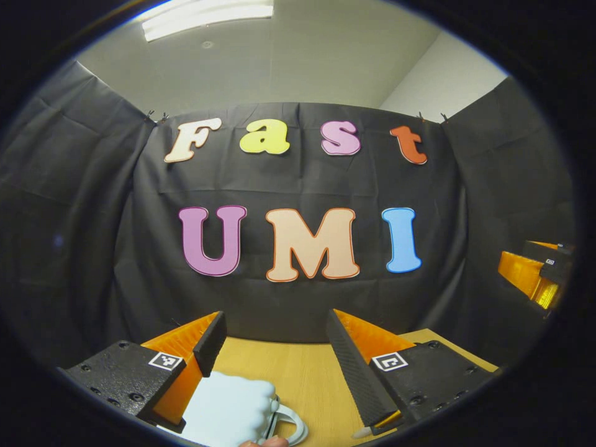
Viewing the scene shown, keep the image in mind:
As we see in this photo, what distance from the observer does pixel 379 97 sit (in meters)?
1.781

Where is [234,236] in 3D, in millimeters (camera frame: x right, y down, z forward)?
(-247, 57, 752)

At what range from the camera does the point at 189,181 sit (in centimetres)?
80.3

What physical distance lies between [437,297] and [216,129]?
1460 mm

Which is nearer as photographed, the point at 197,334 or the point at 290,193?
the point at 197,334

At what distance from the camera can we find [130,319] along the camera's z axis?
2.166 ft

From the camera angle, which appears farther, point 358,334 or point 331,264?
point 331,264

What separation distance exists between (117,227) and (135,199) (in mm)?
200

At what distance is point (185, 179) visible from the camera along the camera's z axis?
2.640 ft

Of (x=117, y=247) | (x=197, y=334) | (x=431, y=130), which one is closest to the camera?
(x=197, y=334)

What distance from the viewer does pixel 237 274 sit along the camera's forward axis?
2.400 feet

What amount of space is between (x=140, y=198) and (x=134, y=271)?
1.394 feet

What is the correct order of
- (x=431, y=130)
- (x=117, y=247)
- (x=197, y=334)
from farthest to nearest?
1. (x=431, y=130)
2. (x=117, y=247)
3. (x=197, y=334)

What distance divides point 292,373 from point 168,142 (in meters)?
1.370

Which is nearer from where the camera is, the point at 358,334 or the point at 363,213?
the point at 358,334

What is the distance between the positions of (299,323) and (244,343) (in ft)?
0.810

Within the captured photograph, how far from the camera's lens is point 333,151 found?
857 millimetres

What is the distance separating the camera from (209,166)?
822 millimetres

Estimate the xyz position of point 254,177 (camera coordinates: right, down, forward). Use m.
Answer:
(-0.182, -0.220, 0.806)

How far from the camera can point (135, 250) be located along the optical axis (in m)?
0.739

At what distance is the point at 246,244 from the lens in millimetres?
751

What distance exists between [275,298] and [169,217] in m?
0.624

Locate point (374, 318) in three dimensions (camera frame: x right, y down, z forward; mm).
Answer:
(324, 438, 694)
